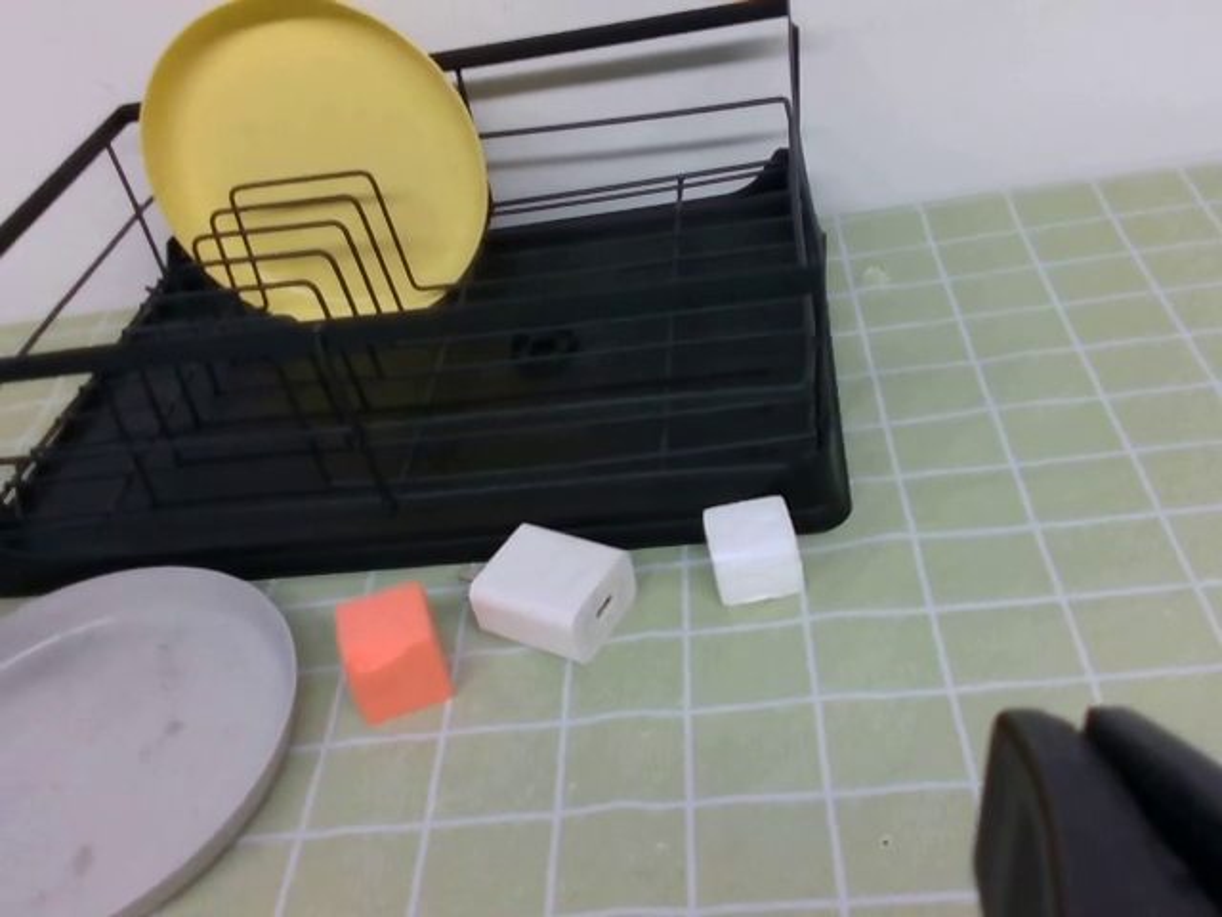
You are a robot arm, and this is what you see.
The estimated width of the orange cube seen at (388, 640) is 3.8 centimetres.
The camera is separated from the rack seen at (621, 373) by 61.2 centimetres.
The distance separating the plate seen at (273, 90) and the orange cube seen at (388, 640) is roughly 32.2 centimetres.
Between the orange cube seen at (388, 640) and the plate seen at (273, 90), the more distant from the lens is the plate.
